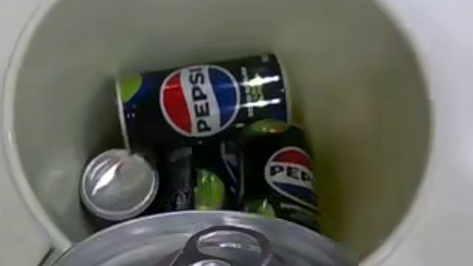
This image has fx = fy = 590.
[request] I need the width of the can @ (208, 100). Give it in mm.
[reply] About 49 millimetres.
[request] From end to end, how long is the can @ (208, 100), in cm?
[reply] I'd put the can @ (208, 100) at 10.6 centimetres.
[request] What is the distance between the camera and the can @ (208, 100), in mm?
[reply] Roughly 357 millimetres from the viewpoint.
